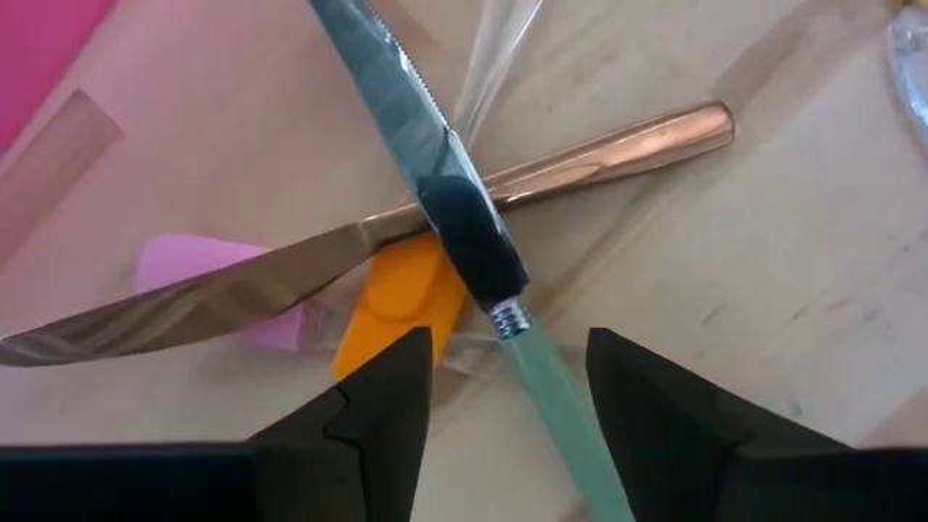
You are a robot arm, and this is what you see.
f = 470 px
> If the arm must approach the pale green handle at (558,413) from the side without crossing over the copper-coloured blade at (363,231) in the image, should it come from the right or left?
Right
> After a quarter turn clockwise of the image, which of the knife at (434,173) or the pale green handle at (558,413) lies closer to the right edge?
The knife
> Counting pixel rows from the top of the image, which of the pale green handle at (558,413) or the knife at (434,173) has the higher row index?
The pale green handle
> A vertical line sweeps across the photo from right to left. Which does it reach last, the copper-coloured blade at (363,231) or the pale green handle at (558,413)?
The copper-coloured blade
